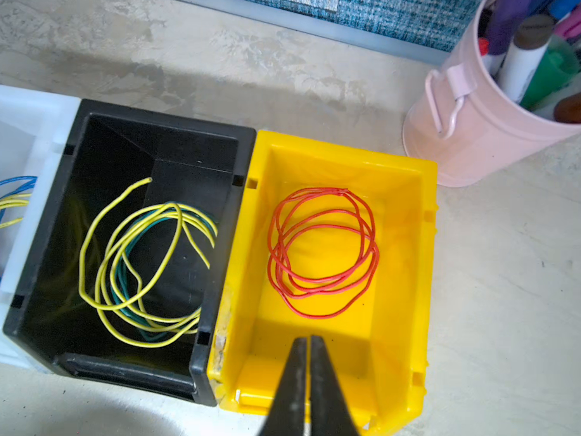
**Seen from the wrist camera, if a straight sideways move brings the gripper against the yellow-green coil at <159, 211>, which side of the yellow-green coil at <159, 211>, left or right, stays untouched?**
Left.

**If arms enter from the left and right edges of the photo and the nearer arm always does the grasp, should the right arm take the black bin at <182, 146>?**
No.

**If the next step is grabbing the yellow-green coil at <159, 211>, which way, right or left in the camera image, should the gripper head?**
Left.

